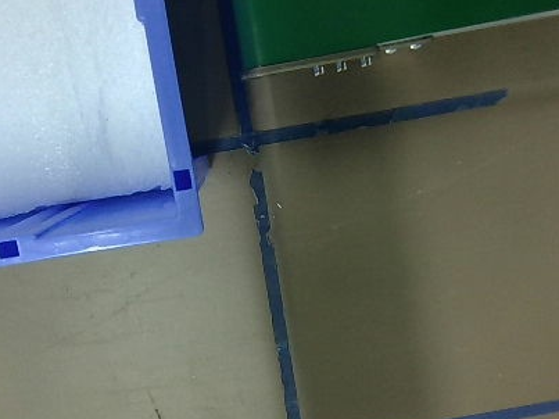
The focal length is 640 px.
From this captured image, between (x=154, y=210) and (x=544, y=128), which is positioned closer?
(x=154, y=210)

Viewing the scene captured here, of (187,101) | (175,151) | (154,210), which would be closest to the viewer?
(175,151)

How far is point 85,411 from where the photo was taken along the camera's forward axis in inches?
19.03

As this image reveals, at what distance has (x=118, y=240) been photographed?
328mm

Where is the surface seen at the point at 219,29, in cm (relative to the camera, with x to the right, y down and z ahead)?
(-4.2, -12.6, 45.3)

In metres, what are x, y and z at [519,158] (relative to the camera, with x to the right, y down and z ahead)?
(0.172, -0.036, 0.480)

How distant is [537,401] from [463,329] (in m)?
0.084

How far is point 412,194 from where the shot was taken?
0.478 metres

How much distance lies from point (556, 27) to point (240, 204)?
254 mm

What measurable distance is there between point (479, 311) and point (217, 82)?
0.848 feet

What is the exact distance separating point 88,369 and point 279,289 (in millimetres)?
159

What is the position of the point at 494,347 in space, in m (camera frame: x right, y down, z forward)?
(0.163, 0.105, 0.497)

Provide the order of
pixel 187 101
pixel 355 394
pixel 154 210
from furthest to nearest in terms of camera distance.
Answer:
pixel 355 394, pixel 187 101, pixel 154 210

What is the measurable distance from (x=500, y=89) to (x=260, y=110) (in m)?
0.171

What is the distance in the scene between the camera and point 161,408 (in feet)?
1.598

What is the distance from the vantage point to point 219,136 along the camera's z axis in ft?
1.520

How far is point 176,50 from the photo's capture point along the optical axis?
17.83 inches

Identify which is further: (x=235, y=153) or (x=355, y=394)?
(x=355, y=394)

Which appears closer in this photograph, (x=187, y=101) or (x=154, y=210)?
(x=154, y=210)

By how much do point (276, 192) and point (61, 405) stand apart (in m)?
0.234

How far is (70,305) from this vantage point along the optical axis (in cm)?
47.2

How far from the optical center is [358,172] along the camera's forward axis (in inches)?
18.63

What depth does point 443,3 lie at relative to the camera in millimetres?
388
